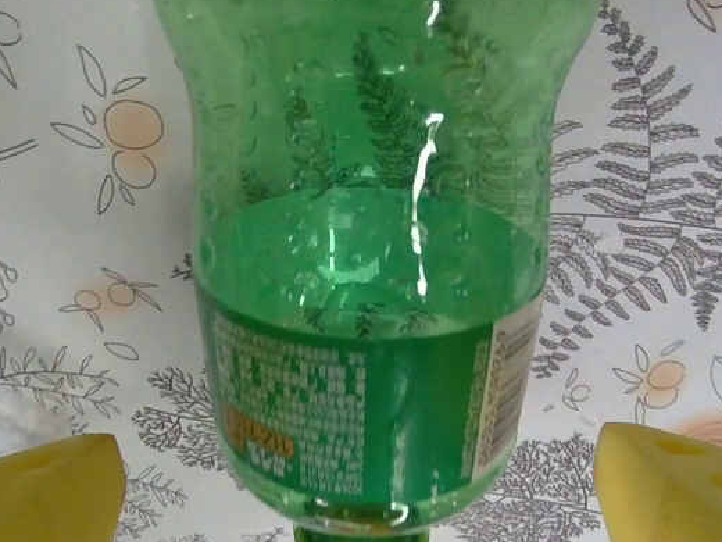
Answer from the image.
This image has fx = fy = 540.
The end effector points straight at the green bottle after shifting 0.4 cm to the left and 3.4 cm up.
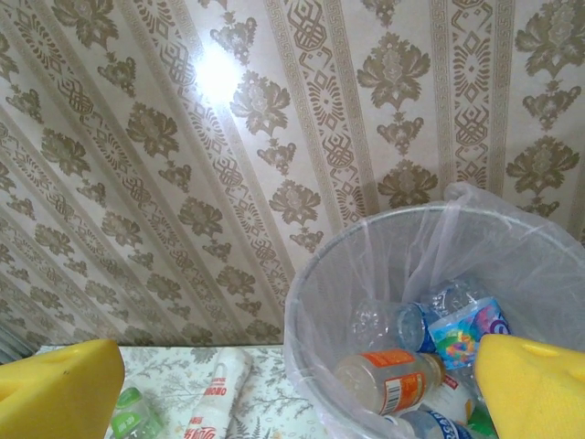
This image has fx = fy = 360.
The end effector points straight at the orange label at (385, 358) after shifting 8.7 cm to the right and 19.5 cm down.
